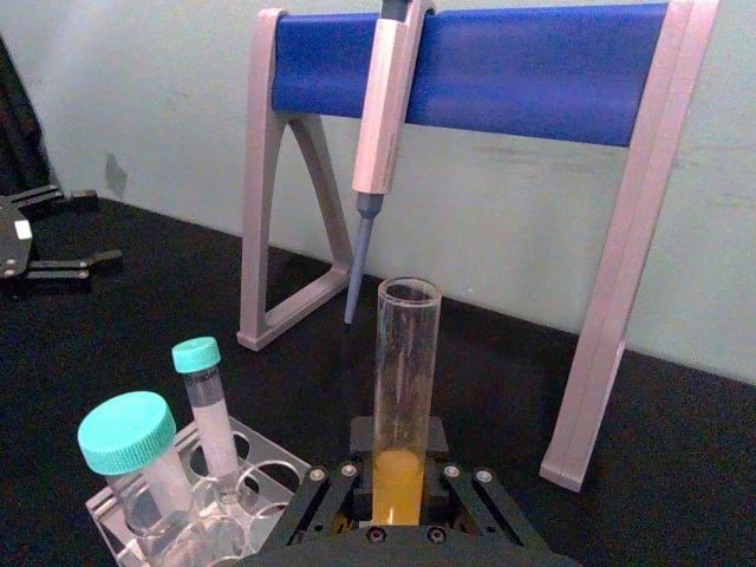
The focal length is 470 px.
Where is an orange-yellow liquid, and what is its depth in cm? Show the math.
Location: (397, 467)
Edges: (373, 487), (421, 488)
Apparent size = √((421 - 373)² + (488 - 487)²) = 48 px
Actual size ≈ 1.4 cm
Depth = focal length · actual size / apparent size = 470 · 1.4 / 48 = 13.7 cm
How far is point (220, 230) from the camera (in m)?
0.672
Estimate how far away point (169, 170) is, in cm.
68.7
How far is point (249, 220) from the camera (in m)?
0.395
